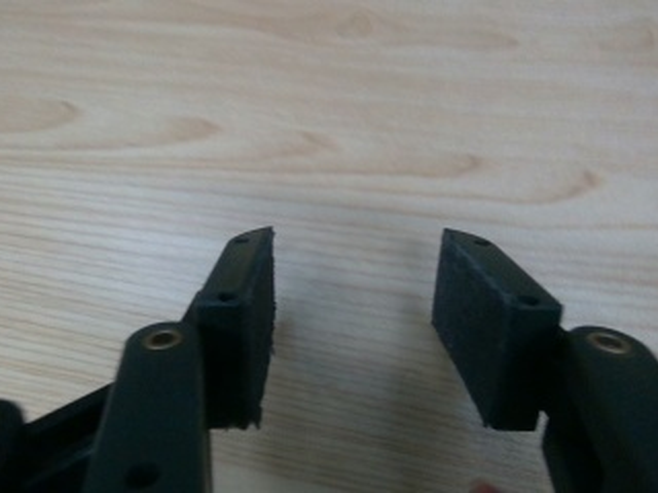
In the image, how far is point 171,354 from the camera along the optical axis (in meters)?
0.064

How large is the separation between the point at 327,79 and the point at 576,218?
9.2 centimetres

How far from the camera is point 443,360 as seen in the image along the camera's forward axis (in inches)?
4.36

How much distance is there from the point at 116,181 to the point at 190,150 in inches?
0.97

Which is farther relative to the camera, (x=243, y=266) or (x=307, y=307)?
(x=307, y=307)

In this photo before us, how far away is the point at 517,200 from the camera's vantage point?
13.3cm

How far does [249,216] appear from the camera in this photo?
0.130 m

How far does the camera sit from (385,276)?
12.1 centimetres

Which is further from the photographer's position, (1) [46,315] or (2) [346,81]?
(2) [346,81]

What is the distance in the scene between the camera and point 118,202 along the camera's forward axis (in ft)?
0.432

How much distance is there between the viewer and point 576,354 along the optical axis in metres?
0.068

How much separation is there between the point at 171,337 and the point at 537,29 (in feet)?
0.569

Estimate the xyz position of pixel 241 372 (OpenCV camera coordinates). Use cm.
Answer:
(-1.5, 2.1, 7.3)

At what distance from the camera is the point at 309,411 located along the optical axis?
105 millimetres

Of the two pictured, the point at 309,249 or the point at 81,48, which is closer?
the point at 309,249

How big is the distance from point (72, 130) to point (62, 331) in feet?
0.234

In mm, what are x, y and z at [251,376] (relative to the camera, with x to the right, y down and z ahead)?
(-13, 22, 75)

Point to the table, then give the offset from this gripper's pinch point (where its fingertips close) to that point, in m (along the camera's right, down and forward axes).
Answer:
(309,114), offset (-0.011, -0.053, 0.036)
